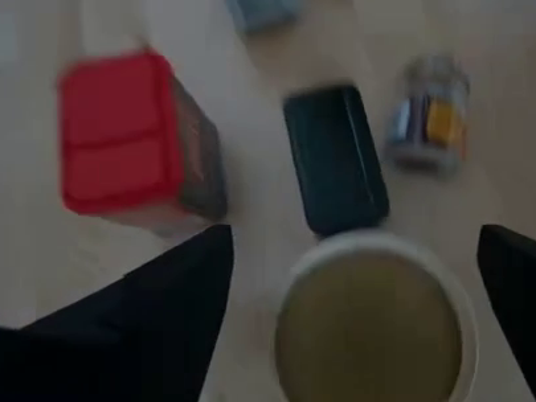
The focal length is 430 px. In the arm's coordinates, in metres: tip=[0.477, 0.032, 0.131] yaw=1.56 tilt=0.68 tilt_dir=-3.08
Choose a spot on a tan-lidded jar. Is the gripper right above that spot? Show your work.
Tan-lidded jar: pixel (376, 325)
Where the gripper would land: (354, 251)
Gap right in the image ≈ 0.006 m
Gap up in the image ≈ -0.021 m
Image right, in the arm's axes = (cos(yaw), sin(yaw)) = (cos(1.56), sin(1.56)) = (0.011, 1.000)
Image up, in the arm's axes = (-sin(yaw), cos(yaw)) = (-1.000, 0.011)
Move = gap right × image right + gap up × image up = 0.006 × (0.011, 1.000) + (-0.021) × (-1.000, 0.011) = (0.021, 0.006) m
Target = tip + move = (0.477, 0.032) + (0.021, 0.006) = (0.498, 0.038) m
Distance to move = √(0.021² + 0.006²) = 0.022 m
Lined up (within 0.02 m)? 0.022 ≥ 0.02, so no
